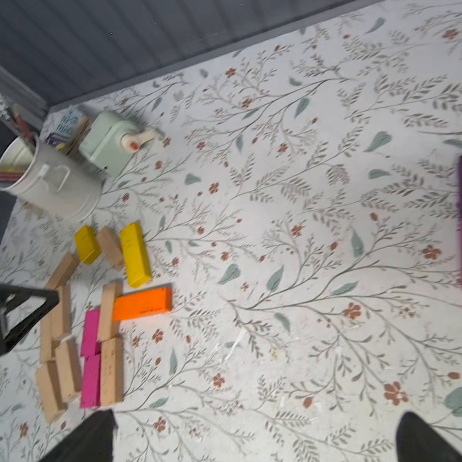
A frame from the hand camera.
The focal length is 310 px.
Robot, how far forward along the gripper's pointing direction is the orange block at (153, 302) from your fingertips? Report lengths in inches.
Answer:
Roughly 10.6 in ahead of the tips.
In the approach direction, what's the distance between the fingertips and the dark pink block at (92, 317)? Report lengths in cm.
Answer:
29.2 cm more.
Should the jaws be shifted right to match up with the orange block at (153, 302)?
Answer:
No.
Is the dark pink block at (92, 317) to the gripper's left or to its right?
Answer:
That's left.
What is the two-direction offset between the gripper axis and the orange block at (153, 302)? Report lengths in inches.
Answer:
Aligning the claw with the orange block at (153, 302) in gripper coordinates takes 5.4 in to the left and 5.6 in down.
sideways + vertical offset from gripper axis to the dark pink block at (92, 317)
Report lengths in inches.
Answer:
Move 9.4 in to the left and 7.3 in down.
